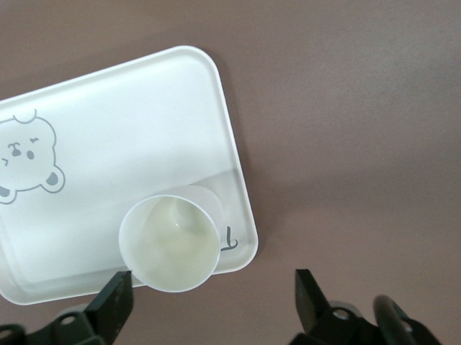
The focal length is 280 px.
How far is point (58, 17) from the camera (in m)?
0.268
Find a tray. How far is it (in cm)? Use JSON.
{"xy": [94, 143], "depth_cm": 28.2}
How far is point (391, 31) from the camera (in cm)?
23.7
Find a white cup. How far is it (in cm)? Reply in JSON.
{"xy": [170, 231], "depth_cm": 28.0}
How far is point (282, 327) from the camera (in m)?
0.292
